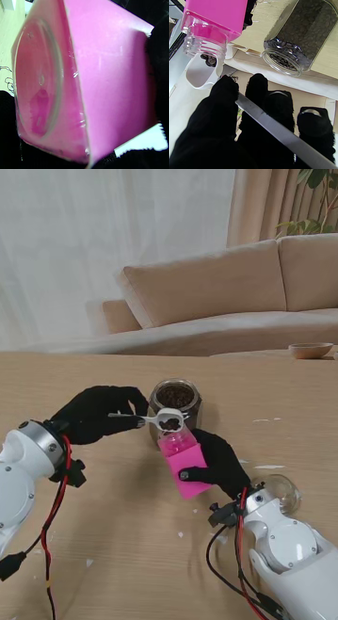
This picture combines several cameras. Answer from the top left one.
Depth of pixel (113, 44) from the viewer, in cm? roughly 6.9 cm
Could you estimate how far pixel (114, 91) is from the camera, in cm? roughly 6.4 cm
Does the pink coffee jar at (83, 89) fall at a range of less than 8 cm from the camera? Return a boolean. true
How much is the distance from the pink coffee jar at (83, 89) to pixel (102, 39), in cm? roughly 2.8 cm
